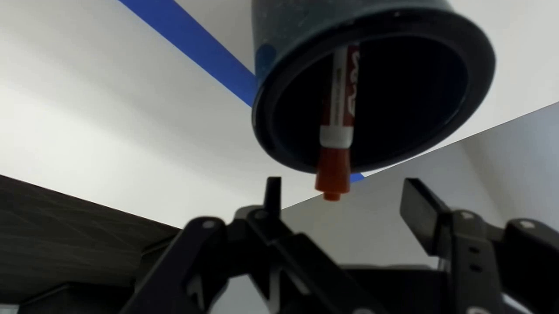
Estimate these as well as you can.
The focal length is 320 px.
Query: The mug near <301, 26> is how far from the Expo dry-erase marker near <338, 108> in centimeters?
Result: 5.0 cm
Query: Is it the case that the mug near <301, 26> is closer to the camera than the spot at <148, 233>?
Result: Yes
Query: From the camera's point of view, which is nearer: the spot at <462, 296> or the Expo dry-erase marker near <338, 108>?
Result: The spot at <462, 296>
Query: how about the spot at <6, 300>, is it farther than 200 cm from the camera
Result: Yes
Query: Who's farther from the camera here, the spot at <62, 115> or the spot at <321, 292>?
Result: The spot at <62, 115>
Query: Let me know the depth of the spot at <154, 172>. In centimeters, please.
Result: 32.0 cm
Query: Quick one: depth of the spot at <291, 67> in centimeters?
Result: 12.0 cm
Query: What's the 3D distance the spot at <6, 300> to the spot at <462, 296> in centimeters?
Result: 424.8 cm
